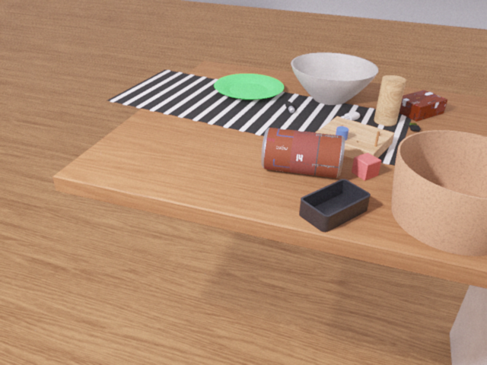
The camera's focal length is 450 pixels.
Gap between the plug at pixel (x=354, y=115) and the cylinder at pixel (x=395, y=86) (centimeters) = 2.9
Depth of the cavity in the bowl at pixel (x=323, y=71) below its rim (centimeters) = 6.5
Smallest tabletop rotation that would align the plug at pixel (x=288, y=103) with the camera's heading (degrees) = 11
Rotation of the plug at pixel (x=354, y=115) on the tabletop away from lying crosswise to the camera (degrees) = 37
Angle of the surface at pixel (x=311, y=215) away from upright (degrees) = 0
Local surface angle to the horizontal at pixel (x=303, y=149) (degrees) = 53
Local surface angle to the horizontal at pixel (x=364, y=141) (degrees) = 1
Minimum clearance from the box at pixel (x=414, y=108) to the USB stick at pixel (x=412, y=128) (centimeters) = 2.1
